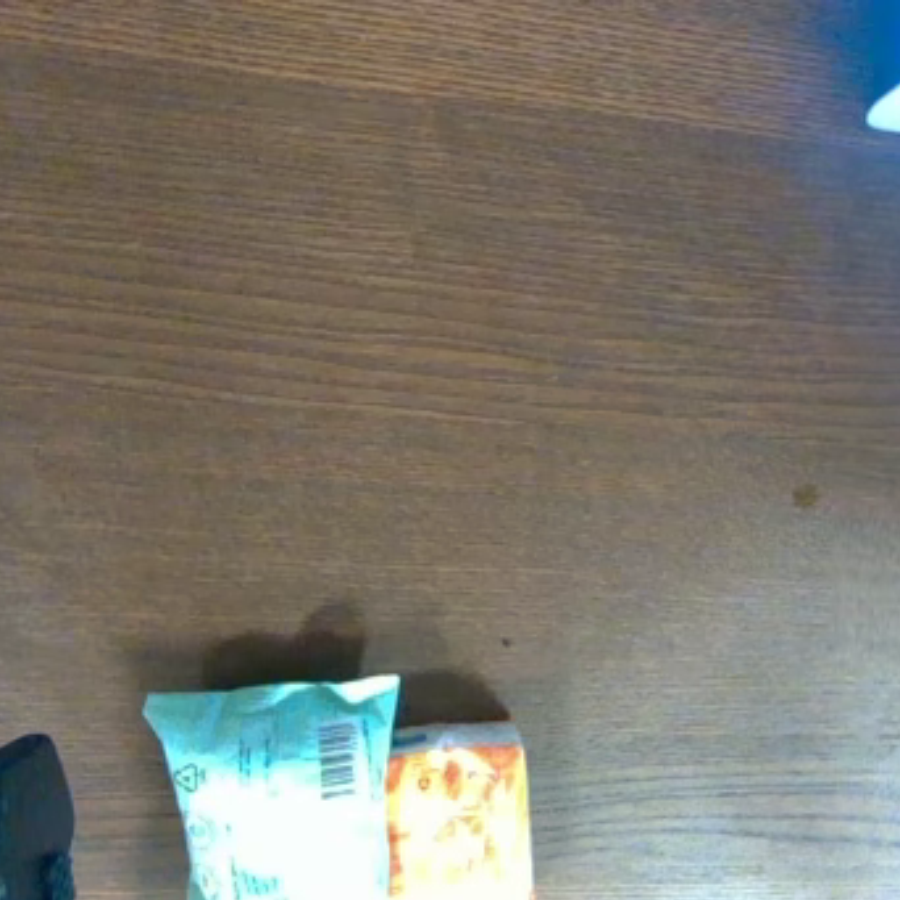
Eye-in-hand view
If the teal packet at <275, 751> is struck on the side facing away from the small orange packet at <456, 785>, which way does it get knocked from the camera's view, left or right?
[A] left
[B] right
[B]

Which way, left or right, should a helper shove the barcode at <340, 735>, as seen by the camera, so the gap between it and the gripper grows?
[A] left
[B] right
[A]

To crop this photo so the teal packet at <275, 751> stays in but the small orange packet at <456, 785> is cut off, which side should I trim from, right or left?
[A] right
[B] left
[A]

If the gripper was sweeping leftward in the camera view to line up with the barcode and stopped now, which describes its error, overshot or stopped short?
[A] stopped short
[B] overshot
[A]

